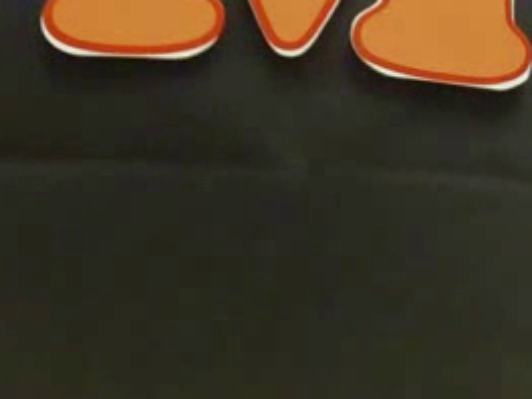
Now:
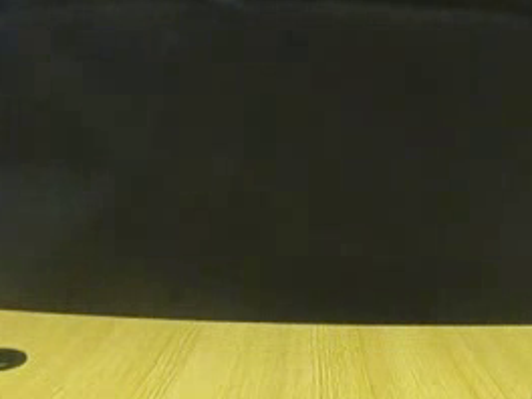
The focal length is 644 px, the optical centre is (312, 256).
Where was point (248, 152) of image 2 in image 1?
out of view
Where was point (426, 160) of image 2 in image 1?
[53, 341]
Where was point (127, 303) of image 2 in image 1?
out of view
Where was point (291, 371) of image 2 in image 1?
out of view
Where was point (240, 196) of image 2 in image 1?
out of view
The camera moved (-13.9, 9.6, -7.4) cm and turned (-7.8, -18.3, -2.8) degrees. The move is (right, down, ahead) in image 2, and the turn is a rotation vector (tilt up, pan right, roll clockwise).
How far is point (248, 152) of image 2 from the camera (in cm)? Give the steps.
Match in image 1: out of view, so can't triangulate
Depth by eye ≈ 54.3 cm
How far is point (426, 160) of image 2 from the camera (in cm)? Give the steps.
Match in image 1: (53, 341)
Lens distortion: too large to triangulate
Depth by eye ≈ 54.4 cm
